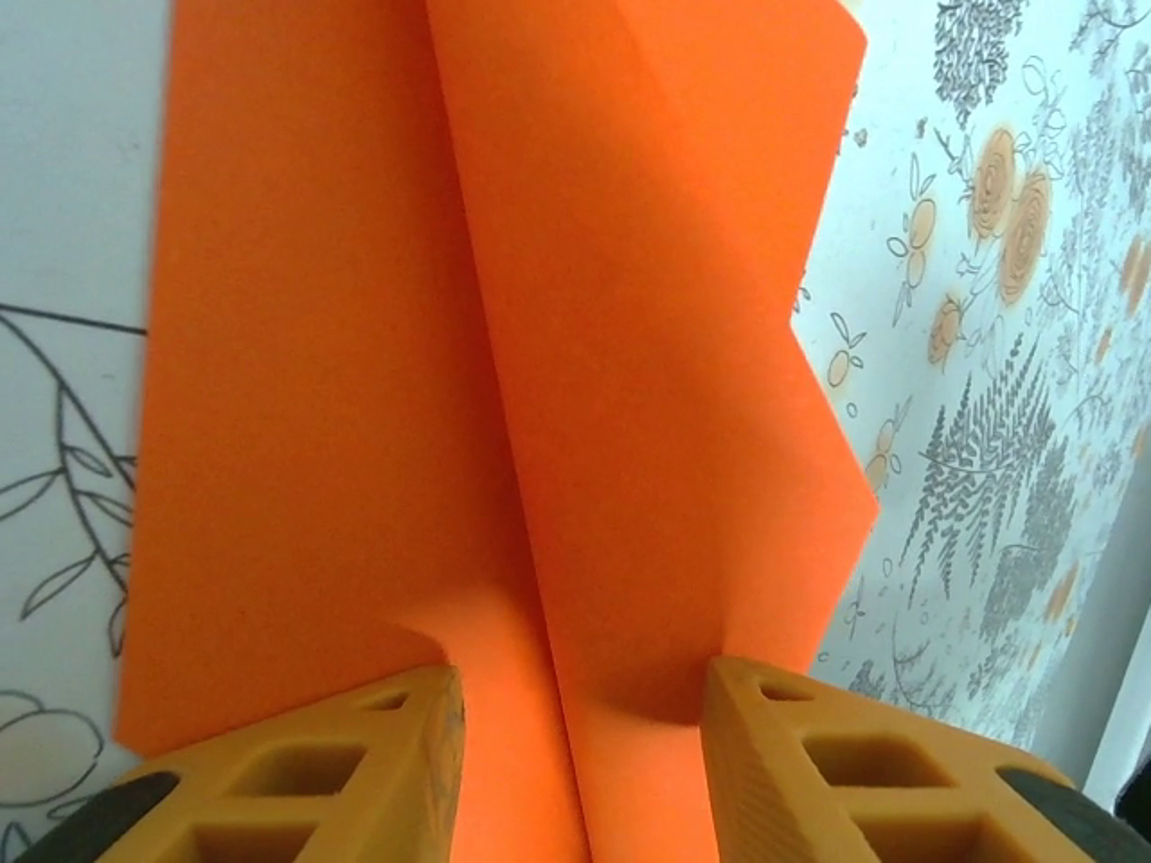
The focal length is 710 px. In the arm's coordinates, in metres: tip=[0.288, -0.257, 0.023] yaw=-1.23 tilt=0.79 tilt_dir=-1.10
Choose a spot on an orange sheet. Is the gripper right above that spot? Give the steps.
Orange sheet: at (641, 148)
Spot straight below the gripper: (522, 654)
Gap right in the image ≈ 0.011 m
Gap up in the image ≈ 0.067 m
Image right, in the arm's axes = (cos(yaw), sin(yaw)) = (cos(-1.23), sin(-1.23)) = (0.334, -0.942)
Image up, in the arm's axes = (-sin(yaw), cos(yaw)) = (0.942, 0.334)
Move = gap right × image right + gap up × image up = 0.011 × (0.334, -0.942) + 0.067 × (0.942, 0.334) = (0.067, 0.012) m
New position = tip + move = (0.288, -0.257) + (0.067, 0.012) = (0.355, -0.245) m
Length of the move = √(0.067² + 0.012²) = 0.068 m
Lined up (within 0.02 m)? 0.068 ≥ 0.02, so no
